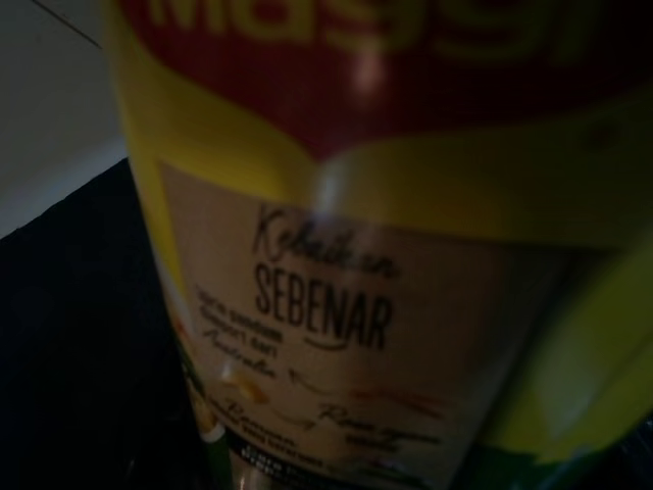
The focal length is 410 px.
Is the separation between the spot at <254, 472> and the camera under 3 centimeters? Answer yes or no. no
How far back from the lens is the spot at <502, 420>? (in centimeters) roughly 6.0 centimeters
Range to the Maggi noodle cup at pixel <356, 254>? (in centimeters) roughly 5.1 centimeters
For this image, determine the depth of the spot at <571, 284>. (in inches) roughly 2.0 inches
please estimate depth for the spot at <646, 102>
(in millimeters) roughly 43 millimeters
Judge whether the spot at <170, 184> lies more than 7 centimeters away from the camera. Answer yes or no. no
